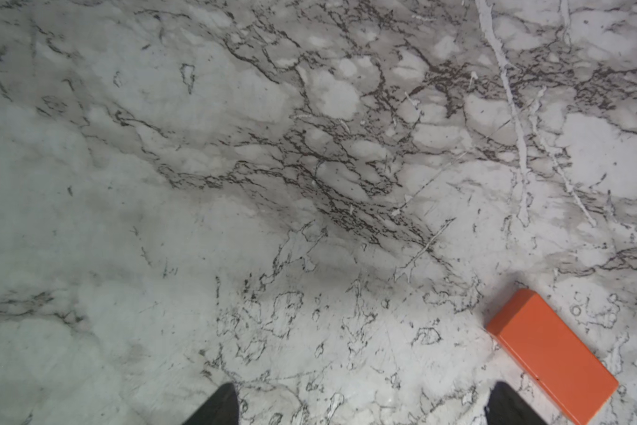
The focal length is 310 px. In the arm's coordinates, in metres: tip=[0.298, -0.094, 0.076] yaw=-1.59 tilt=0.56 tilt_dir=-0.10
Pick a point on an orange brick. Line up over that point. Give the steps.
Orange brick: pixel (553, 362)
Going straight down, the gripper lands at: (350, 338)
Gap right in the picture ≈ 0.101 m
Gap up in the picture ≈ -0.009 m
Picture right, in the arm's axes = (cos(yaw), sin(yaw)) = (cos(-1.59), sin(-1.59)) = (-0.019, -1.000)
Picture up, in the arm's axes = (-sin(yaw), cos(yaw)) = (1.000, -0.019)
Move = gap right × picture right + gap up × picture up = 0.101 × (-0.019, -1.000) + (-0.009) × (1.000, -0.019) = (-0.011, -0.101) m
Target = tip + move = (0.298, -0.094) + (-0.011, -0.101) = (0.287, -0.195) m
Distance to move = √((-0.011)² + (-0.101)²) = 0.102 m
Lined up to begin with (within 0.02 m)? 0.102 ≥ 0.02, so no
